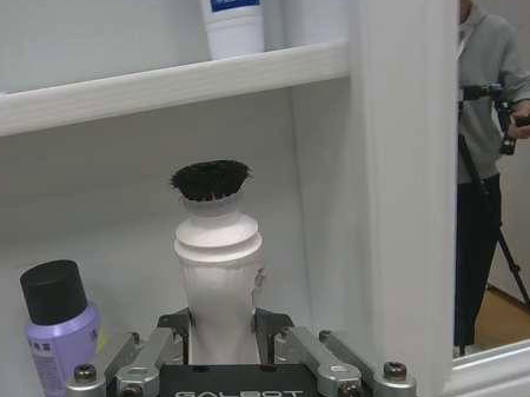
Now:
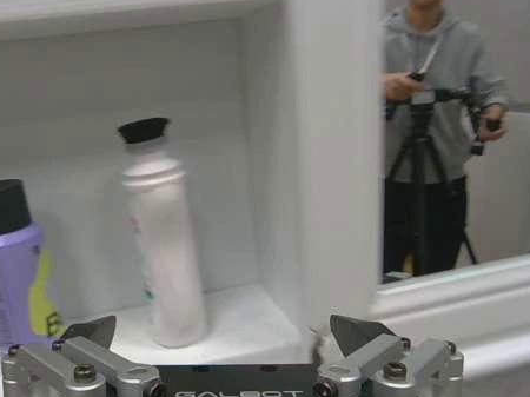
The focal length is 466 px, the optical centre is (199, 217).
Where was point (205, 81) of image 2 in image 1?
[256, 145]
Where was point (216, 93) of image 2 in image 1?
[267, 156]
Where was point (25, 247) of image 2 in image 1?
[82, 334]
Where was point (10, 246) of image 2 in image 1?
[67, 335]
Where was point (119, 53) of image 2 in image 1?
[167, 124]
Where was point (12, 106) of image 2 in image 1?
[61, 183]
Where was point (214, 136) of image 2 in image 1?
[266, 199]
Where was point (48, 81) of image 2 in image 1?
[97, 156]
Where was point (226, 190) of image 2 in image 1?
[279, 251]
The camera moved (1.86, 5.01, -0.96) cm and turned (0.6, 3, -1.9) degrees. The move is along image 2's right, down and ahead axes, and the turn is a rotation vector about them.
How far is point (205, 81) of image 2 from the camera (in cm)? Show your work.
Same point in image 1: (256, 145)
Lens distortion: small
Without the rotation = (256, 145) rotated by (-0.6, -3, 1.9) degrees = (234, 152)
Disparity in y = 152 - 81 = 71 px
Pixels from centre = 152 - 217 = -65 px
Depth = (focal length * move down - pixels from centre * move ahead) / disparity = (466 * 5.01 - (-65) * (-0.96)) / 71 = (2334.66 - 62.4) / 71 = 2272.26 / 71 = 32.0 cm
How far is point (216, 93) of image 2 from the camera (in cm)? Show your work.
Same point in image 1: (267, 156)
Lens distortion: small
Without the rotation = (267, 156) rotated by (-0.6, -3, 1.9) degrees = (244, 163)
Disparity in y = 163 - 93 = 70 px
Pixels from centre = 163 - 217 = -54 px
Depth = (focal length * move down - pixels from centre * move ahead) / disparity = (466 * 5.01 - (-54) * (-0.96)) / 70 = (2334.66 - 51.84) / 70 = 2282.82 / 70 = 32.6 cm
